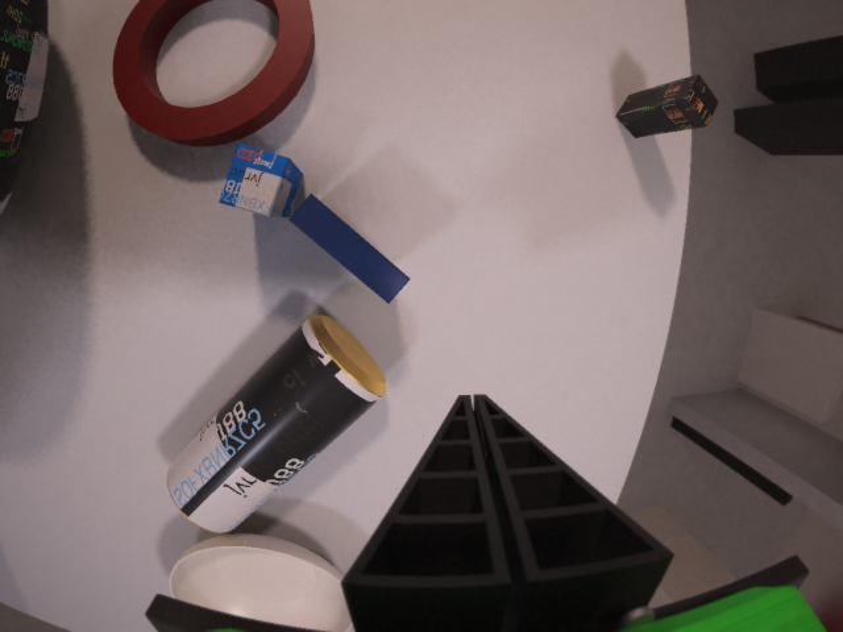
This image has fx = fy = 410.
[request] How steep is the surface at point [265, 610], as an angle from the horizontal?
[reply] 33°
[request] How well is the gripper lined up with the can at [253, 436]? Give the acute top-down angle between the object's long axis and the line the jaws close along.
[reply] 40°
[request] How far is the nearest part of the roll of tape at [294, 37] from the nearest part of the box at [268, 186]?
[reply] 1.9 cm
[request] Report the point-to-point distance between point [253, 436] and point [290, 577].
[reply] 16.5 cm
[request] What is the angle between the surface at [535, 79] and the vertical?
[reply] 90°
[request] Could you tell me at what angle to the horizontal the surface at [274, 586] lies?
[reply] 0°
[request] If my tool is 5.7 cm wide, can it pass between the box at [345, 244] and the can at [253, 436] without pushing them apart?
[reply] no
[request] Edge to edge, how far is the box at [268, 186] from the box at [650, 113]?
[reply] 19.7 cm
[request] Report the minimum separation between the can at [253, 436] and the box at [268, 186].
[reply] 4.9 cm
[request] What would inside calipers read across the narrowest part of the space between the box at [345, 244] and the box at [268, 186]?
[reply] 0.7 cm
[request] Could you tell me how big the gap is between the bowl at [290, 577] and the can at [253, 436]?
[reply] 1.4 cm
